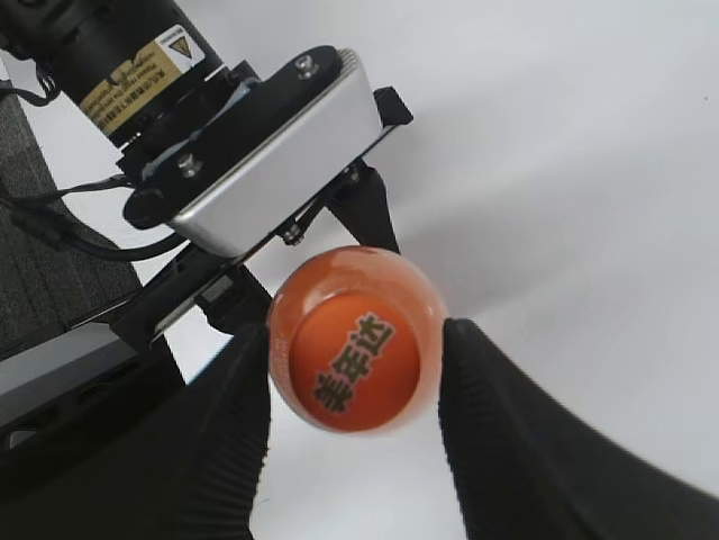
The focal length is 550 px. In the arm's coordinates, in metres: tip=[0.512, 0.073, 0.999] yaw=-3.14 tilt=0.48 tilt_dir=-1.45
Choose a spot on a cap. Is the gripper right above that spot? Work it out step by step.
Cap: pixel (354, 359)
Spot straight below the gripper: (356, 364)
Offset right in the image ≈ 0.000 m
Offset up in the image ≈ 0.001 m
Image right, in the arm's axes = (cos(yaw), sin(yaw)) = (cos(-3.14), sin(-3.14)) = (-1.000, -0.002)
Image up, in the arm's axes = (-sin(yaw), cos(yaw)) = (0.002, -1.000)
Move = offset right × image right + offset up × image up = 0.000 × (-1.000, -0.002) + 0.001 × (0.002, -1.000) = (0.000, -0.001) m
Target = tip + move = (0.512, 0.073) + (0.000, -0.001) = (0.512, 0.072) m
Distance to move = √(0.000² + (-0.001)²) = 0.001 m
Lined up (within 0.02 m)? 0.001 < 0.02, so yes
